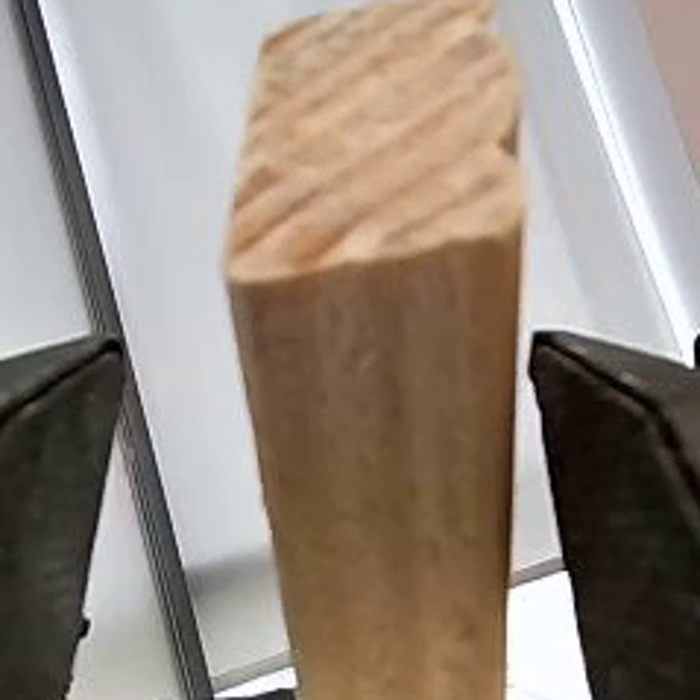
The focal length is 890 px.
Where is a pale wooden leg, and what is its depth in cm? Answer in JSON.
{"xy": [376, 218], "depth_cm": 7.8}
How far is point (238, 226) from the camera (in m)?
0.081
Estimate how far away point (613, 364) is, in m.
0.087
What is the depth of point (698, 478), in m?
0.066
